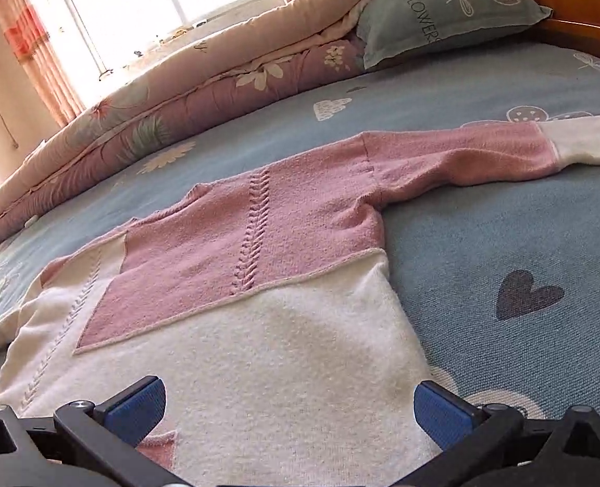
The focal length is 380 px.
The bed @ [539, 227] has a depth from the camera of 9 in.
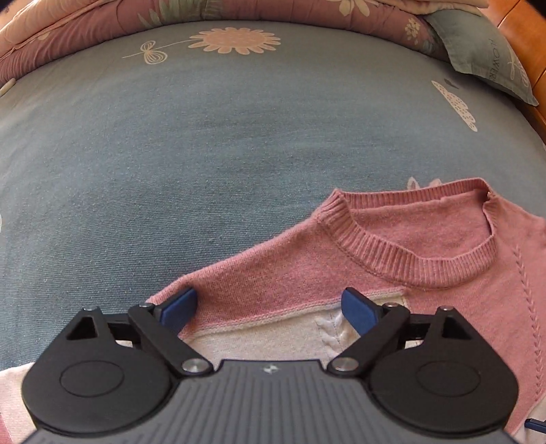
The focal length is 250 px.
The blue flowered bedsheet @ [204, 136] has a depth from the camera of 9 in.
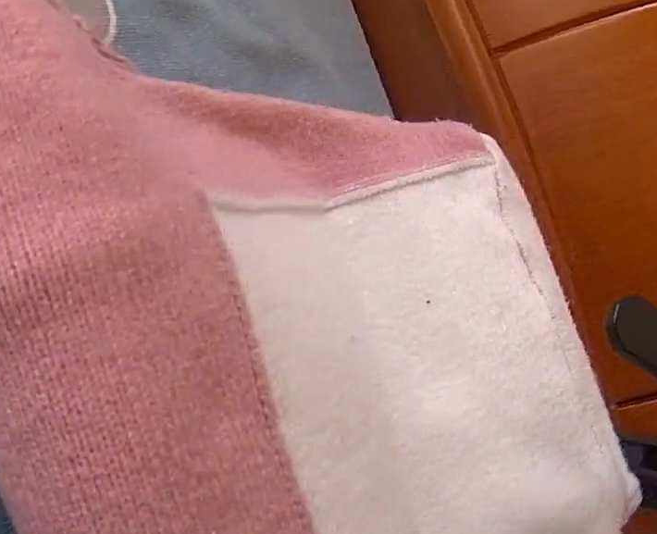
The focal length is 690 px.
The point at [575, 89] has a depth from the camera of 19 in.
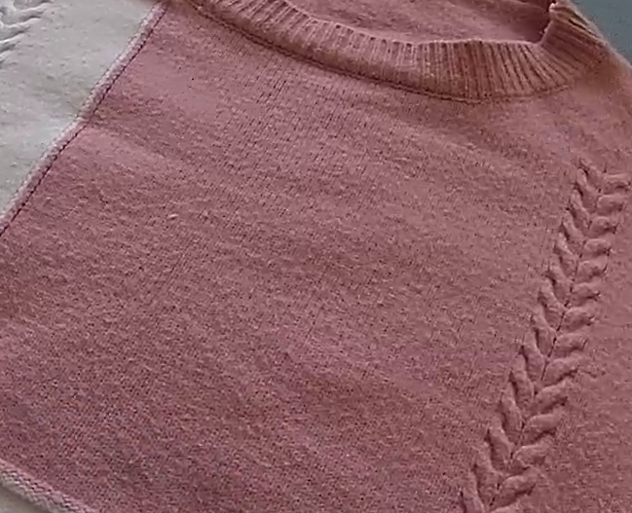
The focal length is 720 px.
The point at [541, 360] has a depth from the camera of 9 in.
